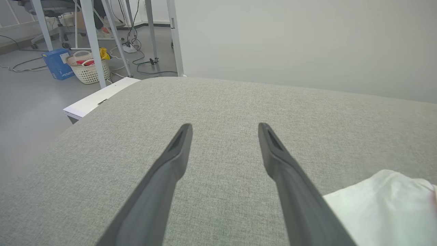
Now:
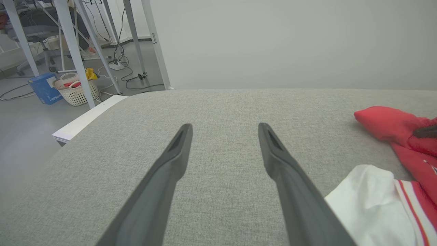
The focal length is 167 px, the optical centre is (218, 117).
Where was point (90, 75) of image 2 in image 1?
[103, 55]
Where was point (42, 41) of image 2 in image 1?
[57, 17]
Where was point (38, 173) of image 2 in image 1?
[54, 143]
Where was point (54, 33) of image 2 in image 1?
[69, 9]
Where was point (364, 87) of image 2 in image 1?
[381, 95]
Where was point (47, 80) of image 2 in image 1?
[61, 55]
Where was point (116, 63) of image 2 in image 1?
[128, 45]
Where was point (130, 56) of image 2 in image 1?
[143, 40]
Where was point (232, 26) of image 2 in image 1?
[254, 18]
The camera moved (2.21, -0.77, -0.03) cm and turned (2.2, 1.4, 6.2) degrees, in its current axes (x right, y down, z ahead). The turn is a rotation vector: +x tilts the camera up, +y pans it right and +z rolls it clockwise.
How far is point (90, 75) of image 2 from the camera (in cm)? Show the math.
Match in image 1: (103, 55)
Lens distortion: small
With the camera's turn undone = (103, 55) rotated by (-2.2, -1.4, -6.2) degrees = (93, 74)
Shift in x = 93 − 90 = 3 px, too small to triangulate
Estimated depth ≈ 119.1 cm
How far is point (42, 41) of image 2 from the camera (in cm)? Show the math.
Match in image 1: (57, 17)
Lens distortion: too large to triangulate
Estimated depth ≈ 187.8 cm
